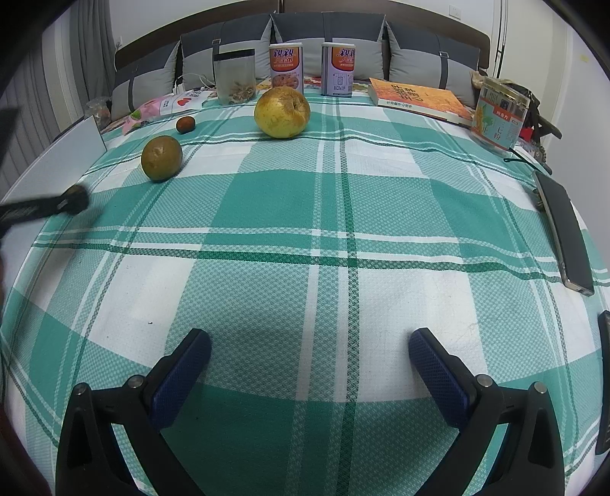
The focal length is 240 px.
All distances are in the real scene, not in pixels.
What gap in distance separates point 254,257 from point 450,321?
0.403ft

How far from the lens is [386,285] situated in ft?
0.42

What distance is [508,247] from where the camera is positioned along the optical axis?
14.4 centimetres

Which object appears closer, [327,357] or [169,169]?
[327,357]

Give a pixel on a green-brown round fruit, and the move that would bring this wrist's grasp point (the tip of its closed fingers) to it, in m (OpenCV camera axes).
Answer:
[161,157], offset (-0.148, -0.141, 0.055)

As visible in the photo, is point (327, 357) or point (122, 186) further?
point (122, 186)

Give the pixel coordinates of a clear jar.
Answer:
(235, 76)

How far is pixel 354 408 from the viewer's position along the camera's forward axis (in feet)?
0.30

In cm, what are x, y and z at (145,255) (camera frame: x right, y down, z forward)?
(-12.2, -0.6, 14.6)

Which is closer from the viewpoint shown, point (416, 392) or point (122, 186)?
point (416, 392)

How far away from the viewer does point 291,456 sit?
0.08 m

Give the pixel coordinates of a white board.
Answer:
(53,160)

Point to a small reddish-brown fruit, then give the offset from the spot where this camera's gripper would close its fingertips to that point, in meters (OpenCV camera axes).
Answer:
(186,124), offset (-0.189, -0.248, 0.151)

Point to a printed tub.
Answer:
[500, 115]

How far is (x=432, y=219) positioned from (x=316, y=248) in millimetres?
95

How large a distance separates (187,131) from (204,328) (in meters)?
0.33

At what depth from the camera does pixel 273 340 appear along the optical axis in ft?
0.37

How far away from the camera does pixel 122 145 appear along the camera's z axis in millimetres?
320

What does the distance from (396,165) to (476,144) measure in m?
0.22

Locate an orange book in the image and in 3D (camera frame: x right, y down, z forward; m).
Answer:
[418,99], at (0.210, -0.311, 0.334)

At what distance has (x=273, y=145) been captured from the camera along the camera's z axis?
9.28 inches

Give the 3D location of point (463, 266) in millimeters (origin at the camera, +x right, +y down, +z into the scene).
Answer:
(105, 3, 134)

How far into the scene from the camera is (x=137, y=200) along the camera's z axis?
0.621 ft
